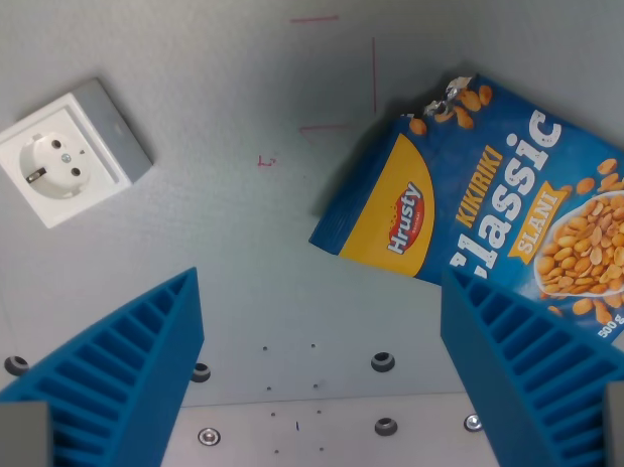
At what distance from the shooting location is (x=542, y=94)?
0.39 m

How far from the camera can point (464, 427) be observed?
19.18 inches

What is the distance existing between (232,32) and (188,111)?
56 millimetres

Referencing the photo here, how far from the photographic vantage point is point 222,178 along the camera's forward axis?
1.344 feet

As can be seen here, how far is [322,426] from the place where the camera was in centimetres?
48.4

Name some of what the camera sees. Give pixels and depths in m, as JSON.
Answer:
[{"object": "power socket", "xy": [68, 154], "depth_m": 0.371}]

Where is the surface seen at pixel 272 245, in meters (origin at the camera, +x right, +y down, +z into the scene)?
(-0.028, 0.008, 0.429)

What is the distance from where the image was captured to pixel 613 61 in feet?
1.27

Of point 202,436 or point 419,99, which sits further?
point 202,436

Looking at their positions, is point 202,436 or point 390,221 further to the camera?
point 202,436

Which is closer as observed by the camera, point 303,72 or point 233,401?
point 303,72

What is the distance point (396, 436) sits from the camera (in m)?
0.49

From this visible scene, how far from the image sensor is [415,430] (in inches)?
19.21

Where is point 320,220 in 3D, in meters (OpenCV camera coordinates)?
(0.005, -0.008, 0.388)

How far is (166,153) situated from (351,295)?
163mm

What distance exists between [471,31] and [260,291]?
0.22 meters

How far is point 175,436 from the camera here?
48.6cm

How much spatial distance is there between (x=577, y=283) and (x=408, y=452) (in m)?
0.19
